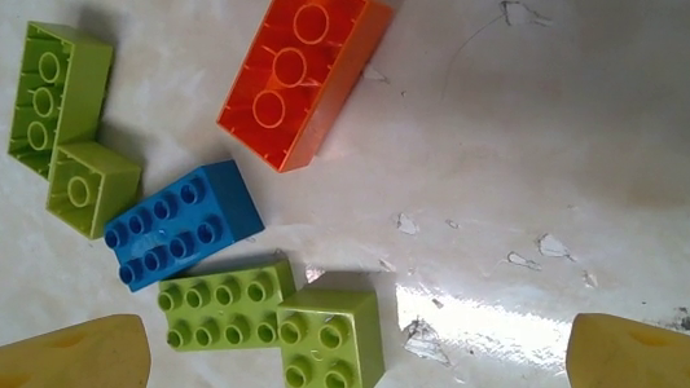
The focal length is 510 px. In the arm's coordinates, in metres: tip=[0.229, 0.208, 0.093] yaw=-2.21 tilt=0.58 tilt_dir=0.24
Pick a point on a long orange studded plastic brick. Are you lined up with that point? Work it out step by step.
Long orange studded plastic brick: pixel (306, 64)
Spot straight below the gripper: (470, 233)
Gap right in the picture ~ -0.048 m
Gap up in the picture ~ 0.056 m
Picture right, in the arm's axes = (cos(yaw), sin(yaw)) = (cos(-2.21), sin(-2.21)) = (-0.597, -0.803)
Picture up, in the arm's axes = (-sin(yaw), cos(yaw)) = (0.803, -0.597)
Move = gap right * picture right + gap up * picture up = -0.048 * (-0.597, -0.803) + 0.056 * (0.803, -0.597) = (0.074, 0.005) m
New position = tip + move = (0.229, 0.208) + (0.074, 0.005) = (0.303, 0.213) m
Distance to move = sqrt(0.074**2 + 0.005**2) = 0.074 m
Lined up (within 0.02 m)? 0.074 >= 0.02, so no
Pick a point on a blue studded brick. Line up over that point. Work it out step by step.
Blue studded brick: pixel (183, 224)
Spot straight below the gripper: (470, 233)
Gap right in the picture ~ -0.107 m
Gap up in the picture ~ -0.004 m
Picture right, in the arm's axes = (cos(yaw), sin(yaw)) = (cos(-2.21), sin(-2.21)) = (-0.597, -0.803)
Picture up, in the arm's axes = (-sin(yaw), cos(yaw)) = (0.803, -0.597)
Move = gap right * picture right + gap up * picture up = -0.107 * (-0.597, -0.803) + (-0.004) * (0.803, -0.597) = (0.061, 0.088) m
New position = tip + move = (0.229, 0.208) + (0.061, 0.088) = (0.290, 0.296) m
Distance to move = sqrt(0.061**2 + 0.088**2) = 0.107 m
Already lined up (within 0.02 m)? 0.107 >= 0.02, so no
